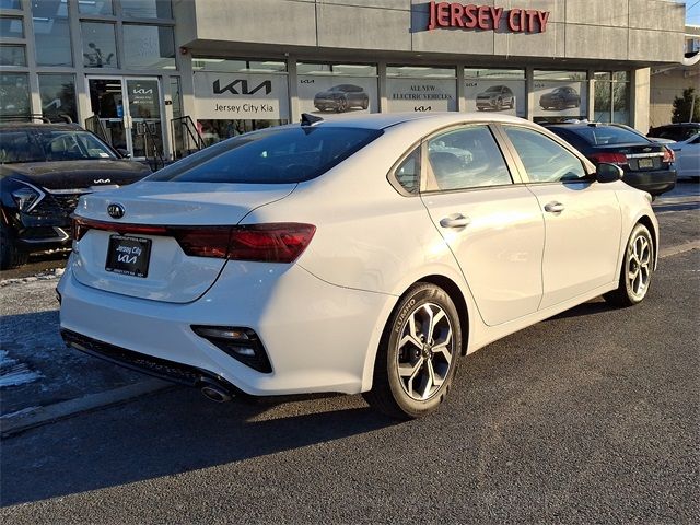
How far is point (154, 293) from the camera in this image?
3076 millimetres

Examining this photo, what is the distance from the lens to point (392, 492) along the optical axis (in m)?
2.85

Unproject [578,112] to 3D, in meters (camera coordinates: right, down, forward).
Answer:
(8.76, -5.78, 25.41)

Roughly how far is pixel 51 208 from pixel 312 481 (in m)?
5.11

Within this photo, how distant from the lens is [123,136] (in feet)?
55.7

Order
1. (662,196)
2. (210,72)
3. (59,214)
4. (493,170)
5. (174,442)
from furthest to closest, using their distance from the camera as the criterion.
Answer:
(210,72) > (662,196) > (59,214) > (493,170) > (174,442)

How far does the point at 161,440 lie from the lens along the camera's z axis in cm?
337

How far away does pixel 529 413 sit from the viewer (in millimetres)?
3605

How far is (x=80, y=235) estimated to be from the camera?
141 inches

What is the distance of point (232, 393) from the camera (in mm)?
2922

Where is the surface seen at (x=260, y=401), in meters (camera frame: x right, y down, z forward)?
(-0.40, 0.63, 2.96)

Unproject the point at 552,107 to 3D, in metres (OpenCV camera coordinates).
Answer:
(7.60, -5.80, 24.78)

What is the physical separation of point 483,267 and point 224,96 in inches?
624

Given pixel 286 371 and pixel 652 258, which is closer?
pixel 286 371

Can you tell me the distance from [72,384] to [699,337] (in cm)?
432

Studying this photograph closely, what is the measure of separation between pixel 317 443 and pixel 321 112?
1779cm

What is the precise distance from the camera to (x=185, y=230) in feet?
9.73

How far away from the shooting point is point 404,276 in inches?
128

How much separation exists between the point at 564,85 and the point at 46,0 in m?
17.8

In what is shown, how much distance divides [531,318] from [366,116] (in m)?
1.68

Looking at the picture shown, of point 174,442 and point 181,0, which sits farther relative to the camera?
point 181,0

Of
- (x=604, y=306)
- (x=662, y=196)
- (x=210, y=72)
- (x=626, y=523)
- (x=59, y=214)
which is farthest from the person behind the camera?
(x=210, y=72)
